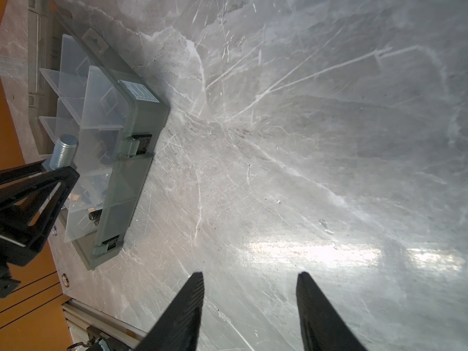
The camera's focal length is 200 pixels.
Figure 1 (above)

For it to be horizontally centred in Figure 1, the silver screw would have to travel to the right.
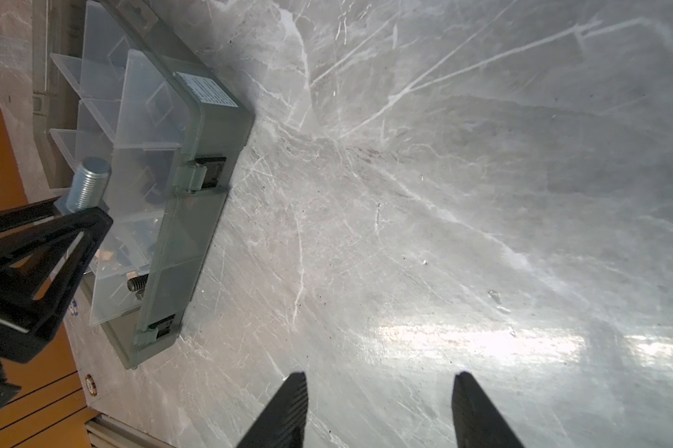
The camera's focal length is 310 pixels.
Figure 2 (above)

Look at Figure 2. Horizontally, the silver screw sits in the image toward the left.
